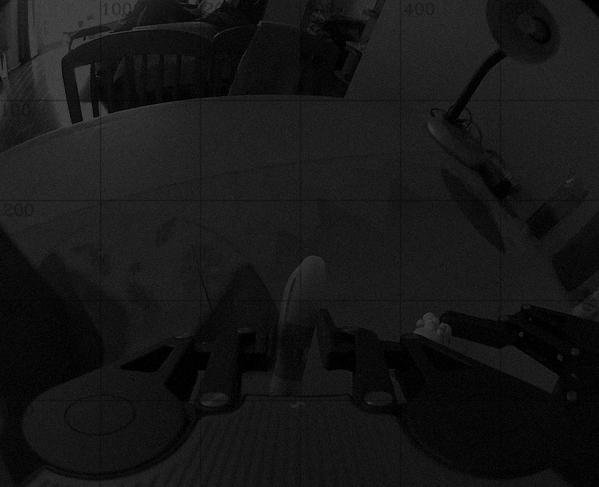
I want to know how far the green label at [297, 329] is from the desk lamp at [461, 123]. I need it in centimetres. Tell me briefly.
69.6 cm or so.

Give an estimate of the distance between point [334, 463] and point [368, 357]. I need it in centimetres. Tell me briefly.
Straight line: 4.3 cm.

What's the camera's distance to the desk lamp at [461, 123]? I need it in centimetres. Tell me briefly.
Around 56.8 cm.

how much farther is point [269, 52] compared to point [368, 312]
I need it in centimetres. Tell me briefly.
I'd say 48.2 cm.

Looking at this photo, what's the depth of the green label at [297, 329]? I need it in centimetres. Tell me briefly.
Approximately 14.3 cm.

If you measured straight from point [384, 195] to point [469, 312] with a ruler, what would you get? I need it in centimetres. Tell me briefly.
roughly 18.5 cm

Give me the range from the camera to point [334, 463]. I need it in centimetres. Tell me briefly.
Around 4.2 cm.

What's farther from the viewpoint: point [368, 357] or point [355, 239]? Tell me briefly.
point [355, 239]

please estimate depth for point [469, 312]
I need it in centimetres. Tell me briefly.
Looks like 28.4 cm.

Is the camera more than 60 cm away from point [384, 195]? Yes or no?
No.

